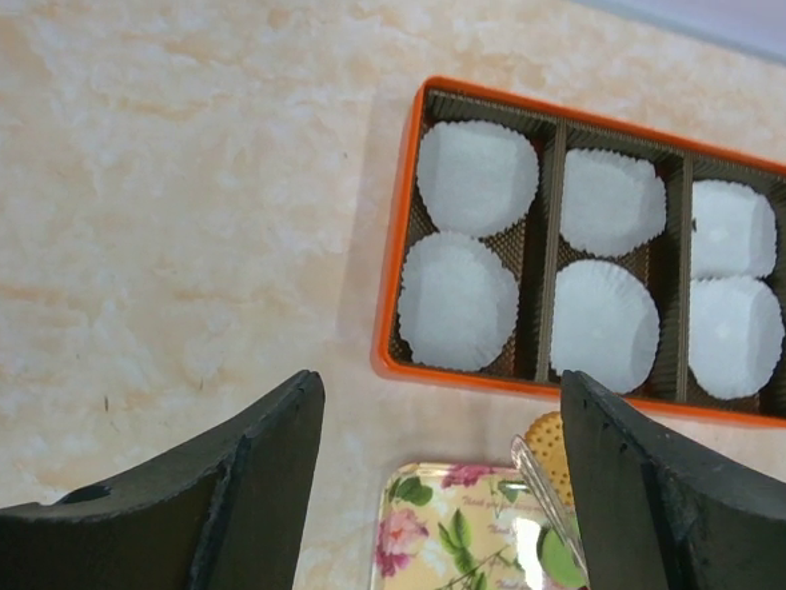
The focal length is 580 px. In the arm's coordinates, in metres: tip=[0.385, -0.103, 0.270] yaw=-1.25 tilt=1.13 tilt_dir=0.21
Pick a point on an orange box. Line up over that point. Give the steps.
Orange box: pixel (531, 248)
Spot straight below the gripper: (348, 426)
Gap right in the image ~ 0.122 m
Gap up in the image ~ 0.126 m
Image right, in the arm's axes = (cos(yaw), sin(yaw)) = (cos(-1.25), sin(-1.25)) = (0.315, -0.949)
Image up, in the arm's axes = (-sin(yaw), cos(yaw)) = (0.949, 0.315)
Move = gap right * image right + gap up * image up = 0.122 * (0.315, -0.949) + 0.126 * (0.949, 0.315) = (0.158, -0.076) m
New position = tip + move = (0.385, -0.103) + (0.158, -0.076) = (0.543, -0.179) m
Distance to move = sqrt(0.158**2 + (-0.076)**2) = 0.175 m
Lined up already (within 0.02 m)? 0.175 >= 0.02, so no
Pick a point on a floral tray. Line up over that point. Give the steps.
Floral tray: pixel (457, 566)
Spot straight below the gripper: (348, 426)
Gap right in the image ~ 0.074 m
Gap up in the image ~ -0.090 m
Image right, in the arm's axes = (cos(yaw), sin(yaw)) = (cos(-1.25), sin(-1.25)) = (0.315, -0.949)
Image up, in the arm's axes = (-sin(yaw), cos(yaw)) = (0.949, 0.315)
Move = gap right * image right + gap up * image up = 0.074 * (0.315, -0.949) + (-0.090) * (0.949, 0.315) = (-0.062, -0.099) m
New position = tip + move = (0.385, -0.103) + (-0.062, -0.099) = (0.323, -0.202) m
Distance to move = sqrt((-0.062)**2 + (-0.099)**2) = 0.117 m
Lined up already (within 0.02 m)? 0.117 >= 0.02, so no
